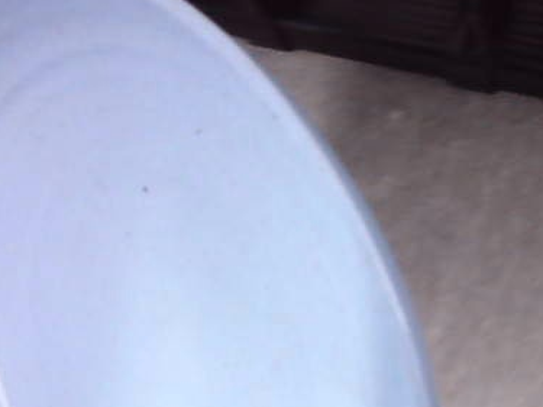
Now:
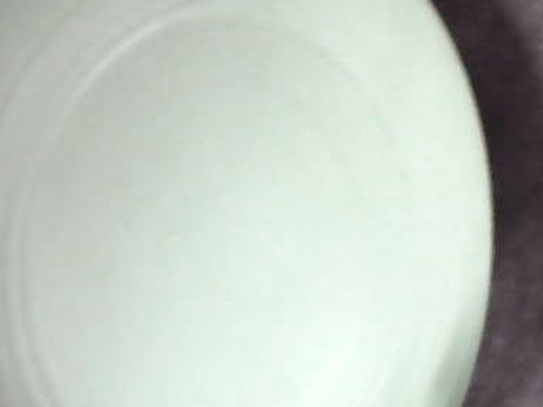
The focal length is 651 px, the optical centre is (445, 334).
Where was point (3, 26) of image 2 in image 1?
out of view
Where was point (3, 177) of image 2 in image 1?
out of view
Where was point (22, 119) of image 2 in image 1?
out of view
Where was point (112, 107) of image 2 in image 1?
out of view
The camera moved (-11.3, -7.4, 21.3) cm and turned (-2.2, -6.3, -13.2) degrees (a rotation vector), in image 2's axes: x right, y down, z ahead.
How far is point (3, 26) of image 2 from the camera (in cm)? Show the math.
Same point in image 1: out of view, so can't triangulate
Estimated depth ≈ 19.7 cm
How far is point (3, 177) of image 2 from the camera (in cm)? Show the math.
Same point in image 1: out of view, so can't triangulate
Estimated depth ≈ 21.4 cm
